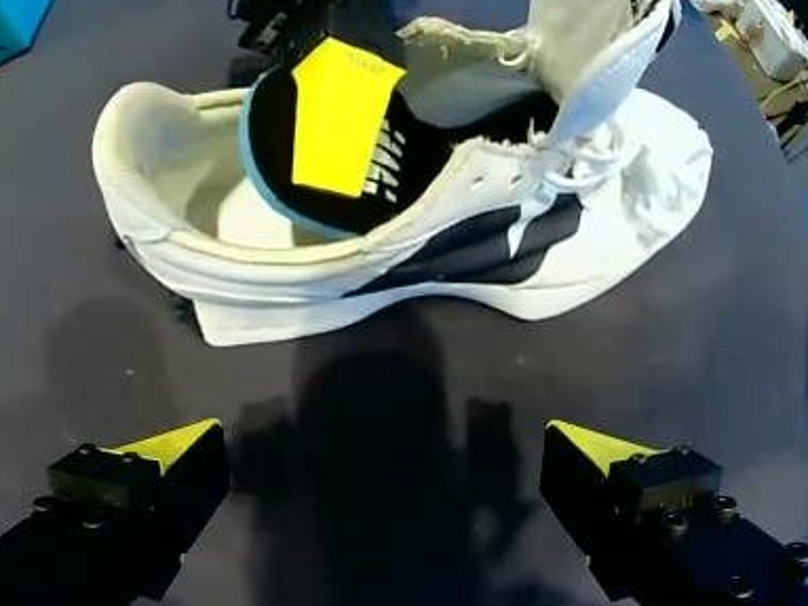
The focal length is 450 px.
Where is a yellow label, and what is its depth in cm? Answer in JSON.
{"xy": [330, 121], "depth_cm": 11.3}
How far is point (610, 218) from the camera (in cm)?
16.8
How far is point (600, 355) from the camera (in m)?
0.207
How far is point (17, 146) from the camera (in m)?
0.237
